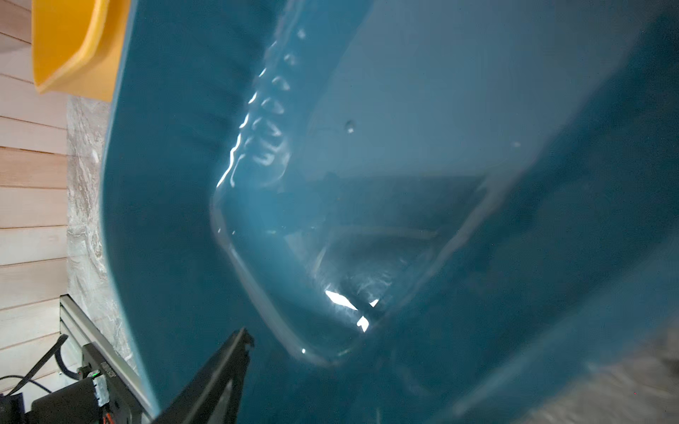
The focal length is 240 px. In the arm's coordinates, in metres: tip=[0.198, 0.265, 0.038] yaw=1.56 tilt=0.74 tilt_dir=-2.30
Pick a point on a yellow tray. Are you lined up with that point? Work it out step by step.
Yellow tray: pixel (90, 60)
Spot straight below the gripper: (355, 323)
Gap right in the image: about -0.149 m
Gap up in the image: about 0.135 m
Image right, in the arm's axes = (cos(yaw), sin(yaw)) = (cos(1.56), sin(1.56)) = (0.011, 1.000)
Image up, in the arm's axes = (-sin(yaw), cos(yaw)) = (-1.000, 0.011)
Move = gap right * image right + gap up * image up = -0.149 * (0.011, 1.000) + 0.135 * (-1.000, 0.011) = (-0.137, -0.148) m
Target = tip + move = (0.198, 0.265) + (-0.137, -0.148) = (0.061, 0.117) m
Distance to move = sqrt((-0.137)^2 + (-0.148)^2) = 0.202 m
Lined up (within 0.02 m)? 0.202 >= 0.02, so no
